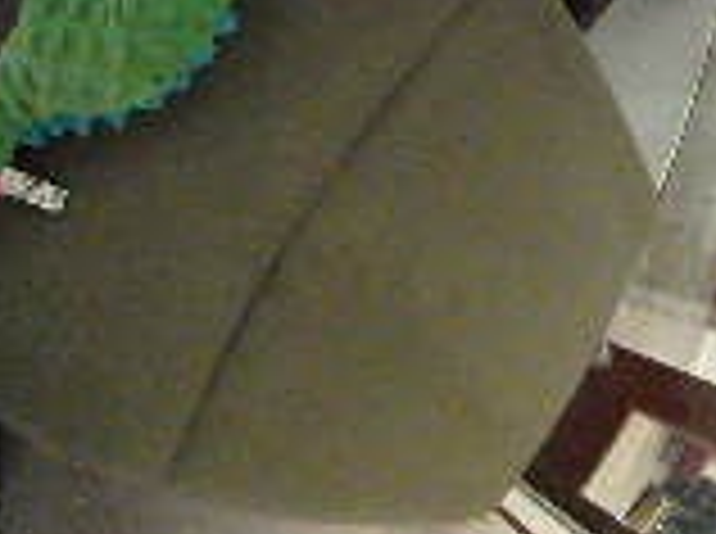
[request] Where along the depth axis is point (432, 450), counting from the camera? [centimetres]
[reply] ~39.6 cm
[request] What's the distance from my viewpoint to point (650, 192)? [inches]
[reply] ~19.2 in
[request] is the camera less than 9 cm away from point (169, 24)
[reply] No
